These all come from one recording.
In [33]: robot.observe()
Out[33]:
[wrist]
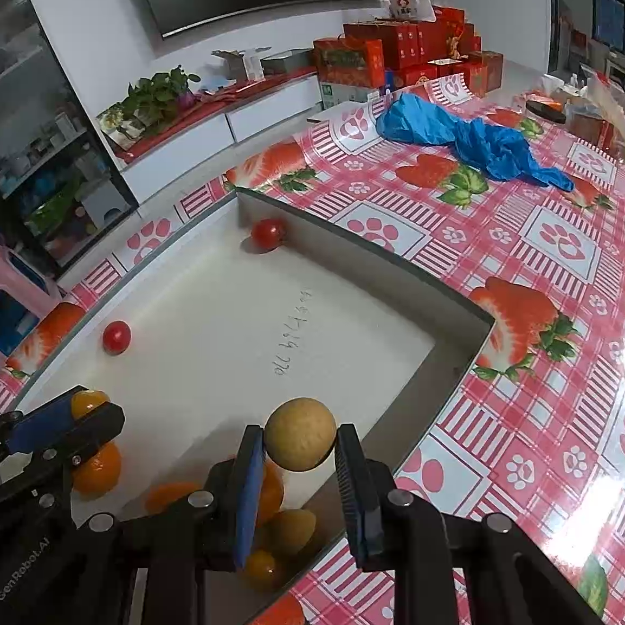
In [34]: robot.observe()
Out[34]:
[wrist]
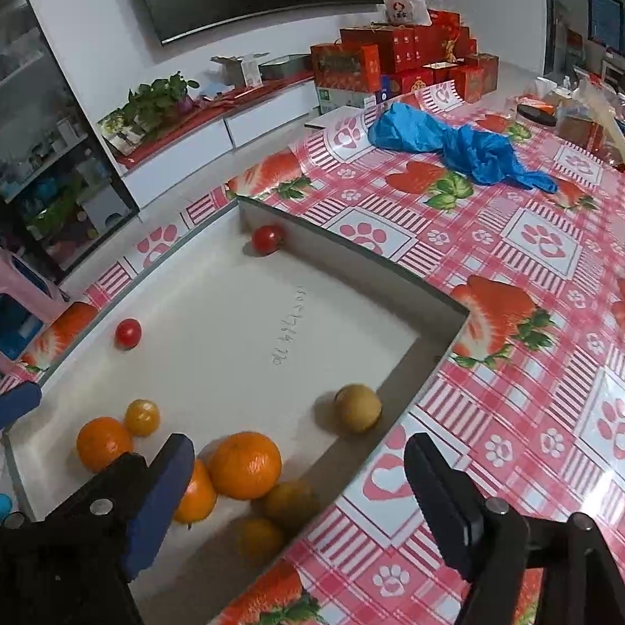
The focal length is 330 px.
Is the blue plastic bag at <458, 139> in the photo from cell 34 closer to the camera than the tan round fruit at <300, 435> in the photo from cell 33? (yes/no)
No.
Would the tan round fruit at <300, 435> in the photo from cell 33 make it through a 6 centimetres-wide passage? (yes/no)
Yes.
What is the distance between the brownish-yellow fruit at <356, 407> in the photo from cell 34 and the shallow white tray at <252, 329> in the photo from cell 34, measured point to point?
9.8 centimetres.
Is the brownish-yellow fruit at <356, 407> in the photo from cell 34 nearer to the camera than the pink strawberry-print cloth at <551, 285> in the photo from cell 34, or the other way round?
The brownish-yellow fruit.
